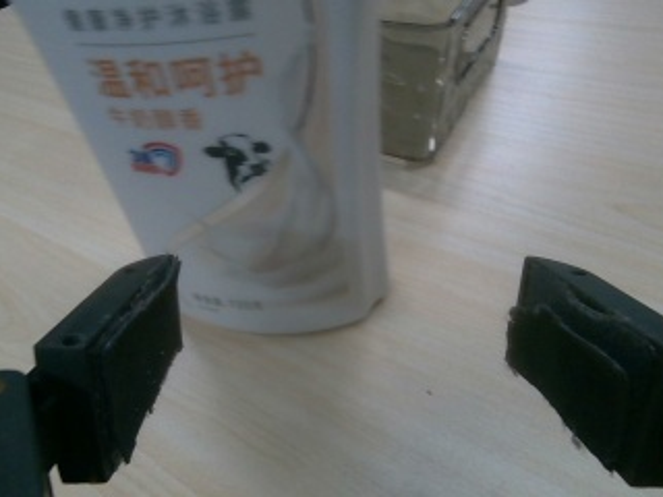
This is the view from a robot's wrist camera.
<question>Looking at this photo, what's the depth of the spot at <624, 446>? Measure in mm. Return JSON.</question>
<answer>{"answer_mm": 72}</answer>
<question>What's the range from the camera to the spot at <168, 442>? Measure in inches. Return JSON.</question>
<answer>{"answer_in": 6}</answer>
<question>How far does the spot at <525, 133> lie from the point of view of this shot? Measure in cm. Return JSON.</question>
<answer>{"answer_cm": 28}</answer>
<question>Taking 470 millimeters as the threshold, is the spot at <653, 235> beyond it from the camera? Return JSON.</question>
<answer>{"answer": false}</answer>
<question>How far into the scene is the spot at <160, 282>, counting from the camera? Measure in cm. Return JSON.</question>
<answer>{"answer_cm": 9}</answer>
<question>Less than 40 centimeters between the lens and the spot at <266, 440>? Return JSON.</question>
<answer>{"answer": true}</answer>
